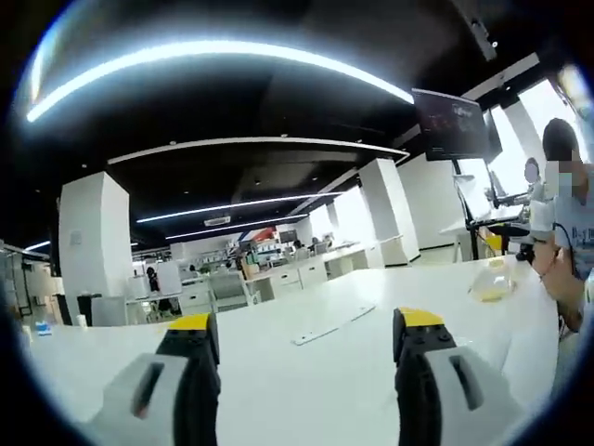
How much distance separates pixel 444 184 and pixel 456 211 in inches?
27.28

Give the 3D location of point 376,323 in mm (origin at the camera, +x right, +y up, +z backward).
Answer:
(198, -272, -448)

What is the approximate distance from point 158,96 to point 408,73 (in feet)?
10.768

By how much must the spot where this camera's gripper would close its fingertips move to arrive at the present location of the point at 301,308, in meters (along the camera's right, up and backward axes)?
(-0.002, -0.308, -0.634)

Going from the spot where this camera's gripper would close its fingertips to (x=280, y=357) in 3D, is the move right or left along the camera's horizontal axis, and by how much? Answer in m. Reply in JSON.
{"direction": "left", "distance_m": 0.049}

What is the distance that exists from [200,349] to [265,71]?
2434mm

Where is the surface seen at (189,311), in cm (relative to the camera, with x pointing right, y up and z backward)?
(-127.3, -101.2, -178.8)

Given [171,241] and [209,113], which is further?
[171,241]

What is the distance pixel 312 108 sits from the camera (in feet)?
8.408

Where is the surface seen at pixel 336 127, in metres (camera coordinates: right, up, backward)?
(0.608, 1.678, -3.175)

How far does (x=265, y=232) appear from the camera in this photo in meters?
5.418

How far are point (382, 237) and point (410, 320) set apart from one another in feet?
15.758

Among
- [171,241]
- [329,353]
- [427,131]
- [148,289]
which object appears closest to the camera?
[329,353]

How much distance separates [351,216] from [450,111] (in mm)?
5156

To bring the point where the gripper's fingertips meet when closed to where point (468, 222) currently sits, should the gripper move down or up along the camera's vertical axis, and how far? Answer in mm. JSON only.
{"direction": "up", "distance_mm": 49}

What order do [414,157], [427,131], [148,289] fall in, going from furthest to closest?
[414,157] > [148,289] > [427,131]

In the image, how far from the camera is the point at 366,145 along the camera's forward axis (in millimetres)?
3494

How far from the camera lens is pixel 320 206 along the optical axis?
19.747 feet

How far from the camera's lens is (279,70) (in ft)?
5.714

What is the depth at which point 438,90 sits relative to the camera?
86.10 inches

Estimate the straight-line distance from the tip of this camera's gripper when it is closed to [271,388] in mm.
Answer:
301

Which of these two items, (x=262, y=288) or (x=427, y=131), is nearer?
(x=427, y=131)

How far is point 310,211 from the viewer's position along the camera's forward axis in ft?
19.662

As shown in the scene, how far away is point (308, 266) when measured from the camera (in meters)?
2.566

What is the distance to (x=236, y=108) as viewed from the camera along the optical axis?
7.037 feet

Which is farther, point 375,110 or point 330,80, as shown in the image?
point 375,110

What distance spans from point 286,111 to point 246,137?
2.235 feet
